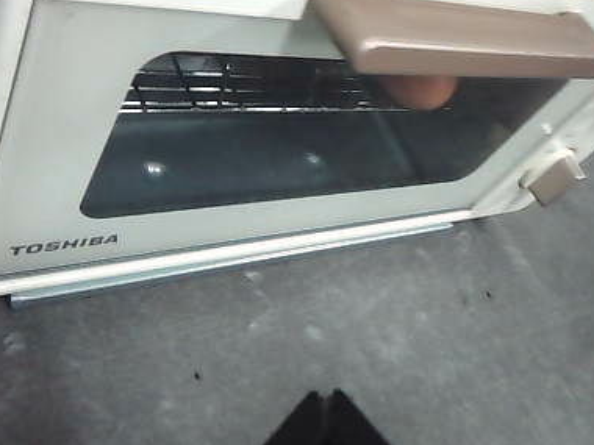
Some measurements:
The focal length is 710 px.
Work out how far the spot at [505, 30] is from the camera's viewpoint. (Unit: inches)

Around 9.3 in.

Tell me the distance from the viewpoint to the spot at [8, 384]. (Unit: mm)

Somewhere near 289 mm.

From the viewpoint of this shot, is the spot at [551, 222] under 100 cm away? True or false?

true

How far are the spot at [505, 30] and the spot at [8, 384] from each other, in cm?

Somewhere around 23.2 cm.

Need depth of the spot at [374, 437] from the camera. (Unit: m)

Depth: 0.097 m.

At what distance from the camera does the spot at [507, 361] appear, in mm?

That's 431 mm.

